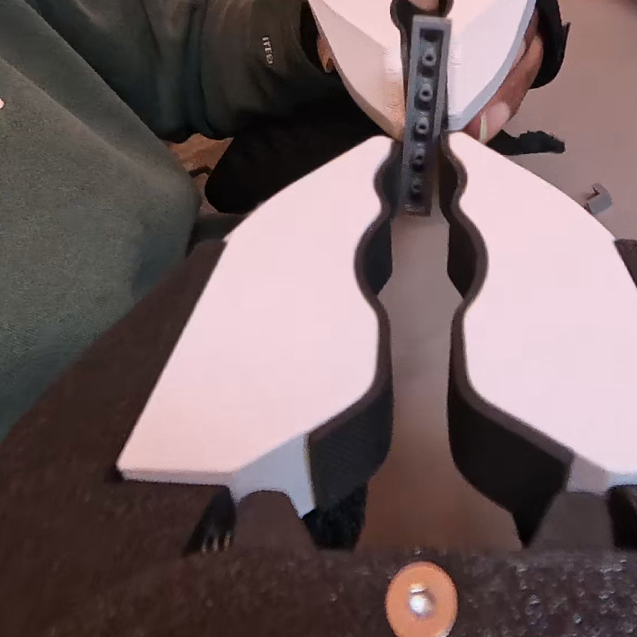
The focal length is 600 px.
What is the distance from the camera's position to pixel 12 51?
11.87 inches

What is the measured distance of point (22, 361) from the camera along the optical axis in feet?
0.807

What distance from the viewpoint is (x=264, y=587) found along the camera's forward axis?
0.059m

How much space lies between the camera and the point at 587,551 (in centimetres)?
5.9

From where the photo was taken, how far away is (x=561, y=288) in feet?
0.271
